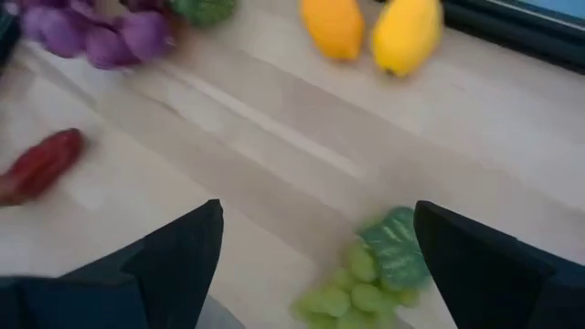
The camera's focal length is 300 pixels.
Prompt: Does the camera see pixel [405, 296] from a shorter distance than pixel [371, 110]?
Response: Yep

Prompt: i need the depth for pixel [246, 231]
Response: Approximately 282mm

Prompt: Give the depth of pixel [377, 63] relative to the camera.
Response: Approximately 253mm

